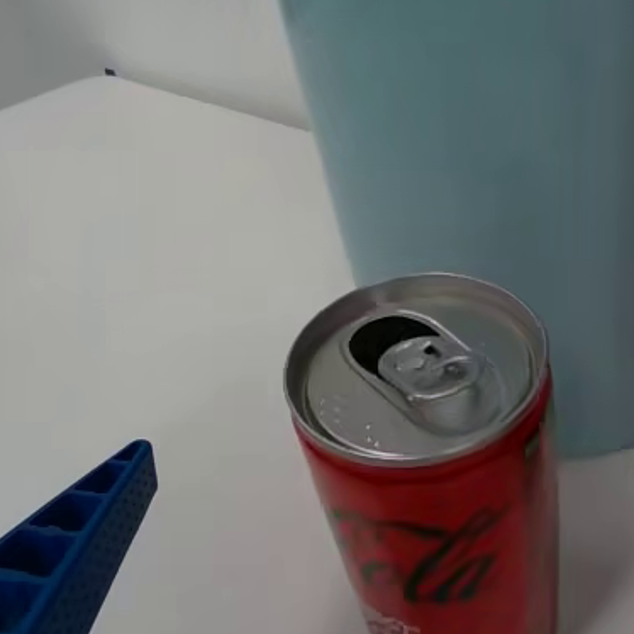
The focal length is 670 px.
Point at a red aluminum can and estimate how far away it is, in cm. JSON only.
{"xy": [428, 497], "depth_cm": 11.4}
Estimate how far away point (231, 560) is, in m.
0.215
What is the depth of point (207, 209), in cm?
41.8
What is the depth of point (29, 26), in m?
0.814
